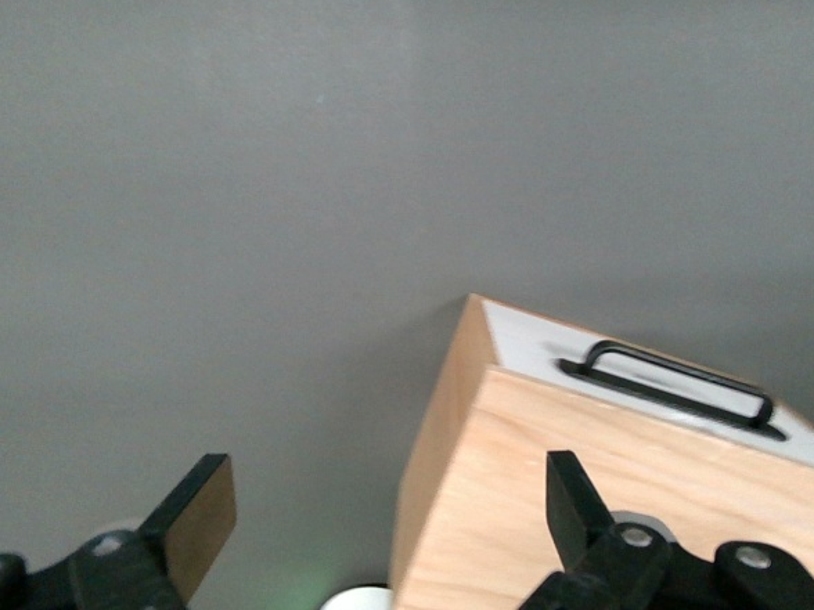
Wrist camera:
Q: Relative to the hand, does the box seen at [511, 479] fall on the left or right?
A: My answer: right.
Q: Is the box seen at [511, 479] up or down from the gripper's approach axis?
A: Move the gripper down.
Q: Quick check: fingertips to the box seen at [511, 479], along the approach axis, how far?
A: 0.233 meters in the pointing direction.
